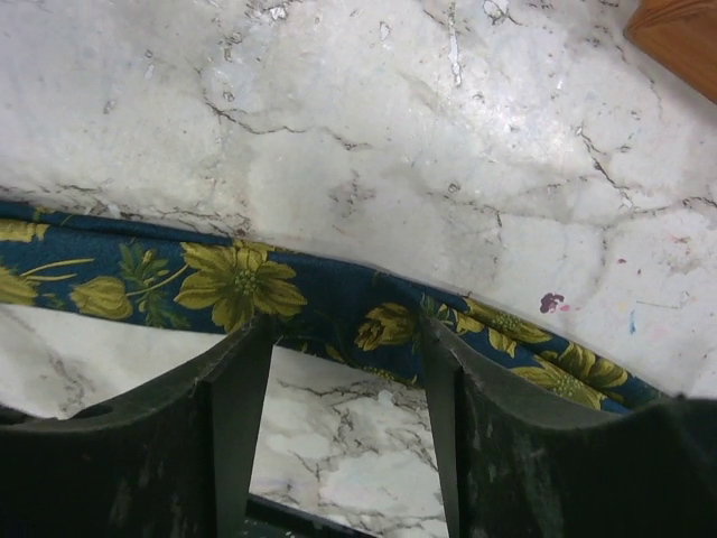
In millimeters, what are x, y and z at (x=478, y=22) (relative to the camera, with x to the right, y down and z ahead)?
(37, -78, 136)

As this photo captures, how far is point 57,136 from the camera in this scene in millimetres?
144

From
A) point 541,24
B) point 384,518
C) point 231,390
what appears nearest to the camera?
point 231,390

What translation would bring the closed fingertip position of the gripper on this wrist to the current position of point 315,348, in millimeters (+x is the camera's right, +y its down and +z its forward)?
(-12, 9, 17)

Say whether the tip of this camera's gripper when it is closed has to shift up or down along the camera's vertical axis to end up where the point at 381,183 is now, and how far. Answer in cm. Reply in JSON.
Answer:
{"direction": "up", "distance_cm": 5.0}

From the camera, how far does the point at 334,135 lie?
0.146m

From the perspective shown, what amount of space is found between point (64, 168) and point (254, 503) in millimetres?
162

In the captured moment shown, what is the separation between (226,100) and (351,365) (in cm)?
10.4

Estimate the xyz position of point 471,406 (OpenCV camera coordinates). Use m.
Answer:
(0.020, 0.025, 0.082)

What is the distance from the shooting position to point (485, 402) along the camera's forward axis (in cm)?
7.7

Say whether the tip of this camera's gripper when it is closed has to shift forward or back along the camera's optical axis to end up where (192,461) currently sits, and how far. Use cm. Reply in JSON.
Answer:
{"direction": "back", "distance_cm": 6.7}

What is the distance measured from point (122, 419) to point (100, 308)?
0.099 meters

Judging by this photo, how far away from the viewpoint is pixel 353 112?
14.4 centimetres

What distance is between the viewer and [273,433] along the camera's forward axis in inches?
7.40

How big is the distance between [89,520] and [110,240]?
0.105 m

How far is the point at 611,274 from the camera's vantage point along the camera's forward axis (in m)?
0.167

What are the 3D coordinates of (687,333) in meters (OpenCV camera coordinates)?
(0.132, 0.025, 0.177)

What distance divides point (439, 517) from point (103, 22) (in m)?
0.237

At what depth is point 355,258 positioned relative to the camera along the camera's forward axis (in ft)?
0.529

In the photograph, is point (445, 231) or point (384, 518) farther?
point (384, 518)

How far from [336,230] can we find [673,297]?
0.135 metres

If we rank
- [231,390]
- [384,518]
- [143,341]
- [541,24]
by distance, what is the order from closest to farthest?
[231,390], [541,24], [143,341], [384,518]

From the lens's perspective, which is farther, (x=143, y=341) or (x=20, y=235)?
(x=143, y=341)

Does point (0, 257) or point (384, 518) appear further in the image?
point (384, 518)

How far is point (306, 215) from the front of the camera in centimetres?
15.6

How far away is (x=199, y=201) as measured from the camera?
0.153 m

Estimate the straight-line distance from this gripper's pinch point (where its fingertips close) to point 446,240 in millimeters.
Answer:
49
